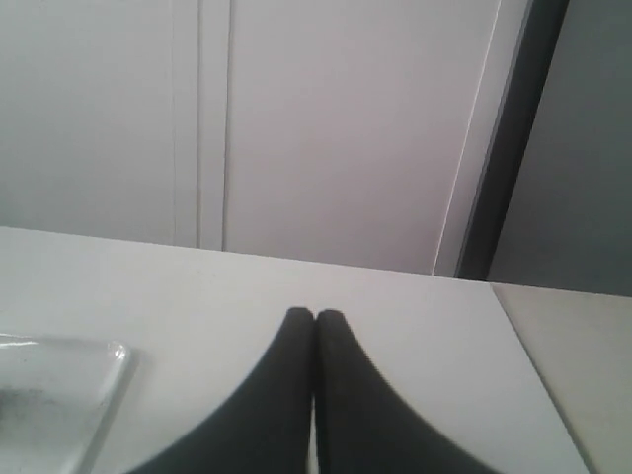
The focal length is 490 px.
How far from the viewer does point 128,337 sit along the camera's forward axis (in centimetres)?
56.1

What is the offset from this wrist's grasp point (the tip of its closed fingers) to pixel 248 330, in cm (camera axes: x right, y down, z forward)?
(-8.0, 10.6, 47.3)

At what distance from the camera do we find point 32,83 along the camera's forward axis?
1137 mm

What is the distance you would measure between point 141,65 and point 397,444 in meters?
1.175

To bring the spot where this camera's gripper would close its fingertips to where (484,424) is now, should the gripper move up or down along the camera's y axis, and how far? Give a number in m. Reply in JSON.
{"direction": "down", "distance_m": 0.179}

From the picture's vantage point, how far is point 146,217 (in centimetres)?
125.6

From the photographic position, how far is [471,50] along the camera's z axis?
1.030m

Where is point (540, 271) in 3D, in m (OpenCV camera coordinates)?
(0.515, 0.124, 1.118)

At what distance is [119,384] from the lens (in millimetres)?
494

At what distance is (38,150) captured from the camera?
1.203 metres

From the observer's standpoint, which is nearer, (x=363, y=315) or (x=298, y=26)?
(x=363, y=315)

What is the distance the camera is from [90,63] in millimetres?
1111

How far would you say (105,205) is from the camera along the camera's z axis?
4.102 ft

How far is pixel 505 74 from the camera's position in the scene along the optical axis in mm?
1038

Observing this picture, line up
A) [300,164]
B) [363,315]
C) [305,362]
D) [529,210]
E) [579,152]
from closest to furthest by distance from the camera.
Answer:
1. [305,362]
2. [363,315]
3. [579,152]
4. [529,210]
5. [300,164]

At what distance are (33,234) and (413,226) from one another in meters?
0.810

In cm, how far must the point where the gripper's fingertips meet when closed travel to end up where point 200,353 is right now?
46.2

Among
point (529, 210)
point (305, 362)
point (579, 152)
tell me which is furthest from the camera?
point (529, 210)

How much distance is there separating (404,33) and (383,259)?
21.28 inches

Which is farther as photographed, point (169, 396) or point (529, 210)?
point (529, 210)

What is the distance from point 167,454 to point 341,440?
22mm

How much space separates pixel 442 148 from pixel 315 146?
0.962ft

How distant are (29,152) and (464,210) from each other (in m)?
1.071

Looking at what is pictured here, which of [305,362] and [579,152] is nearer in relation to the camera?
[305,362]

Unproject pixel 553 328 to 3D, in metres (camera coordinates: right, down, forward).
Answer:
(0.328, 0.153, 0.674)

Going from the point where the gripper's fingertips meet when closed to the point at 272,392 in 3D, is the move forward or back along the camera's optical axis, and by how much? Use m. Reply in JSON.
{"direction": "back", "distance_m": 0.041}

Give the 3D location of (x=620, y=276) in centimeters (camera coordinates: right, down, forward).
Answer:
(67.2, 13.0, 108.0)
